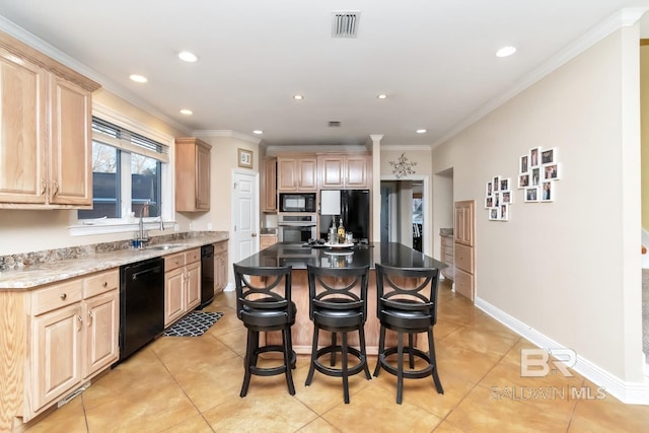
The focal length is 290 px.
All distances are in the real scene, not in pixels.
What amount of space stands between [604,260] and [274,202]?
15.6 feet

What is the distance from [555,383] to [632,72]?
236cm

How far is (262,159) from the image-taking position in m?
5.79

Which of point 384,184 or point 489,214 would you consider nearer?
point 489,214

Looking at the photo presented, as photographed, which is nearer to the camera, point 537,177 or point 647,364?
point 647,364

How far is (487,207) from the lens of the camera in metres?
3.75

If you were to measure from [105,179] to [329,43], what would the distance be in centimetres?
283

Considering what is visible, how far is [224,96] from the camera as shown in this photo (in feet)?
11.4

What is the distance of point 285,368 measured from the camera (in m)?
2.08

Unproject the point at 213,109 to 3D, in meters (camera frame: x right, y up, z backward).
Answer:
(-1.50, 1.45, -3.89)

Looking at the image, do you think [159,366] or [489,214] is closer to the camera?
[159,366]

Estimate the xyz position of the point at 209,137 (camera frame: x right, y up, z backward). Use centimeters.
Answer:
(-198, 136, -495)

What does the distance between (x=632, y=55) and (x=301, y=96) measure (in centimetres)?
286

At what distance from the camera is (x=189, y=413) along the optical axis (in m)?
1.91

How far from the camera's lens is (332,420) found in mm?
1827

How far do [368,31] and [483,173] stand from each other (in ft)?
8.51

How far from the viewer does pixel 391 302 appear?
2.08 meters

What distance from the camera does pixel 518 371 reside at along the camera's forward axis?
240cm

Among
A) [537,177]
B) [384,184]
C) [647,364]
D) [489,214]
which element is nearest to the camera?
[647,364]

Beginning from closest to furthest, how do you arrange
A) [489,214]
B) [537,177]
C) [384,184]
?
[537,177]
[489,214]
[384,184]

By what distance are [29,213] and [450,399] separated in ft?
11.6

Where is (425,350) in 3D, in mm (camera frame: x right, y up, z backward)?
(928, -1231, -2646)

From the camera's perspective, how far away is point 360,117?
13.8ft
